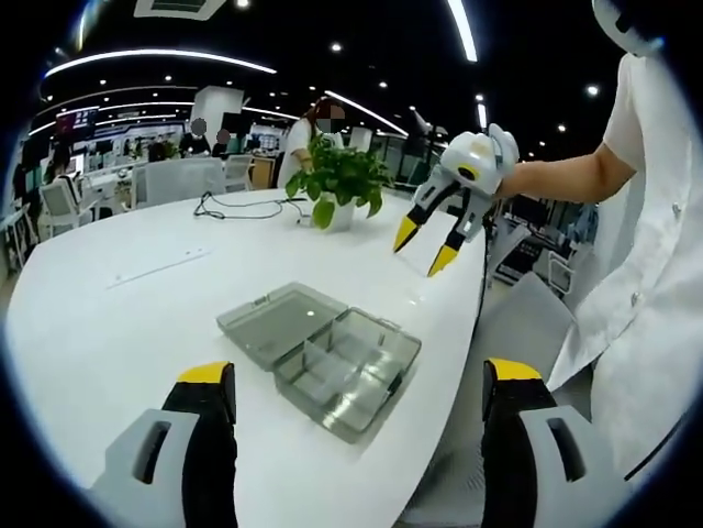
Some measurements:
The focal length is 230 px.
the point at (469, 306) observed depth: 49.1 centimeters.
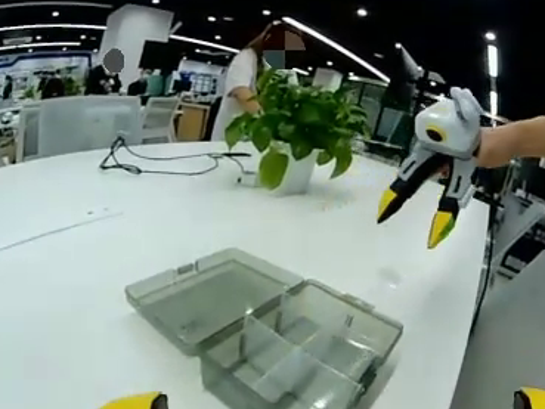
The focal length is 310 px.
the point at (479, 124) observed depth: 30.9 centimeters.
